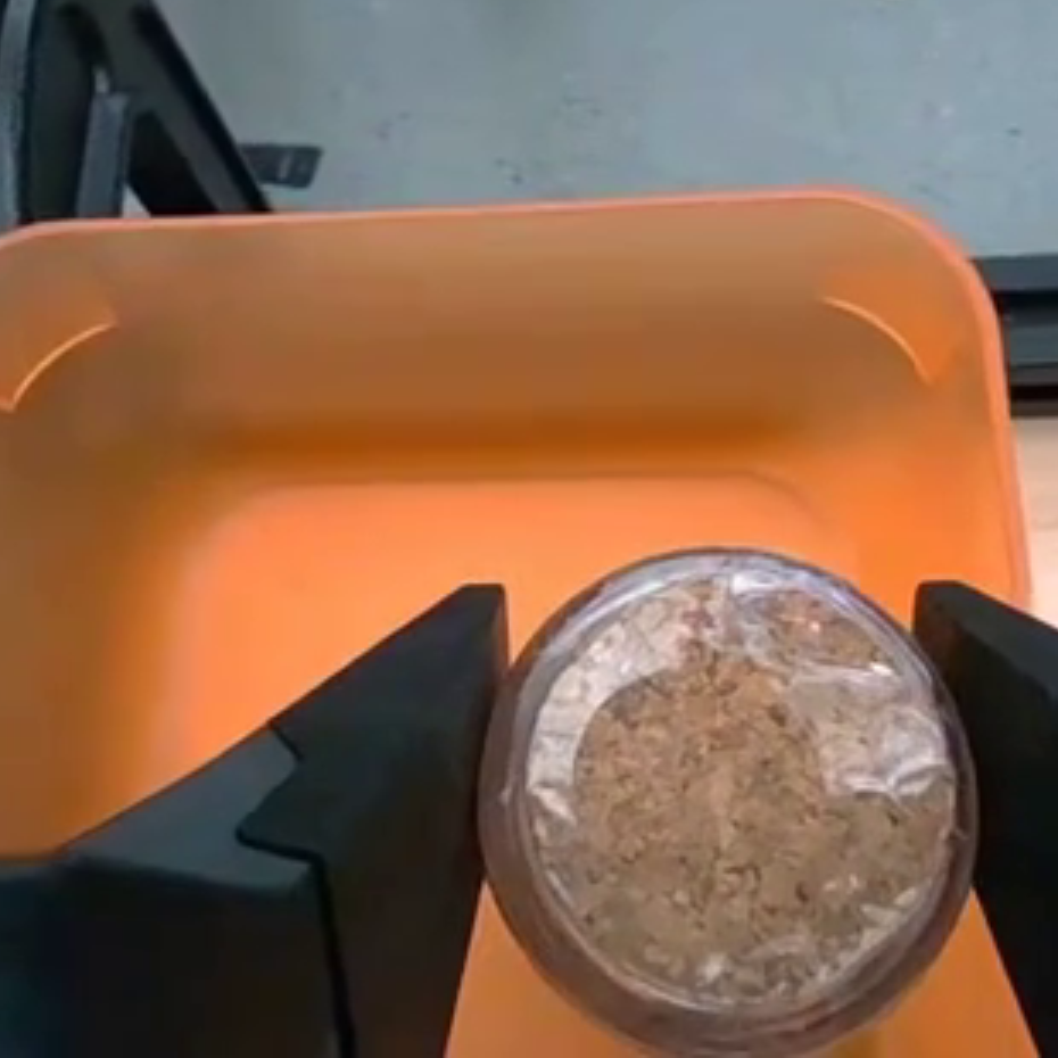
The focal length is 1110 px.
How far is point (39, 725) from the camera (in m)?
0.15
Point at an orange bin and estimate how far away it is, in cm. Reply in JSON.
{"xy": [390, 428], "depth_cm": 18.3}
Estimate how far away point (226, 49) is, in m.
1.34
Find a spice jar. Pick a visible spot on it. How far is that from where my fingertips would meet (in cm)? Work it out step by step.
Where the fingertips would meet: pixel (699, 648), depth ≈ 11.0 cm
Spice jar: pixel (728, 793), depth ≈ 8.1 cm
Forward = object depth − fingertip depth = 8.1 − 11.0 = -2.9 cm
Right of the fingertips ≈ 0.0 cm
Down from the fingertips ≈ 0.6 cm
Total distance = √(forward² + right² + down²) = √((-2.9)² + 0.0² + 0.6²) = 3.0 cm
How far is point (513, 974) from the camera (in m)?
0.16
